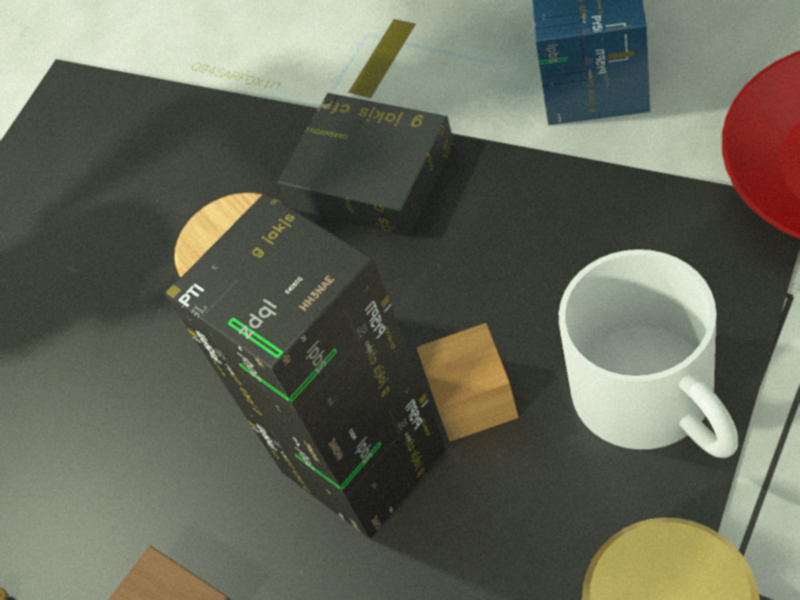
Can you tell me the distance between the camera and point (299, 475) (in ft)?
2.248

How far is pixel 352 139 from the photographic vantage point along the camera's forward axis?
809 mm

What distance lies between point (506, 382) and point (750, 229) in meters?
0.190

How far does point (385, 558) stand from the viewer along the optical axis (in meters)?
0.679

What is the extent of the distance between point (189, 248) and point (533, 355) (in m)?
0.212

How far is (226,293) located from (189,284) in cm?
1.9

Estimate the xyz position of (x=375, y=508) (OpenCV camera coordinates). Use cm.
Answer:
(-1.3, 11.3, 67.3)

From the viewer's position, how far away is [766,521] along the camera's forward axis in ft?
2.135

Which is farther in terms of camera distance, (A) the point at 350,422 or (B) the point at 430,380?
(B) the point at 430,380

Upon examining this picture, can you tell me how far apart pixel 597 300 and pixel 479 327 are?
68 mm

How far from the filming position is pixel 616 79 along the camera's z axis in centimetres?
78.6

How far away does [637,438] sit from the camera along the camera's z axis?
0.674 meters

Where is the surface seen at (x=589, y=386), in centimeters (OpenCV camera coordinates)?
(9.9, 4.5, 64.7)

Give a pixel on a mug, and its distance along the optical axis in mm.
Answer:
(643, 337), 717 mm

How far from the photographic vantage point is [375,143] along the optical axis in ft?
2.636

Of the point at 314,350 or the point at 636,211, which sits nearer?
the point at 314,350

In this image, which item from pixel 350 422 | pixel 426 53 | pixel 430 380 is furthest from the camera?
pixel 426 53

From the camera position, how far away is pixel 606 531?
66.3 centimetres
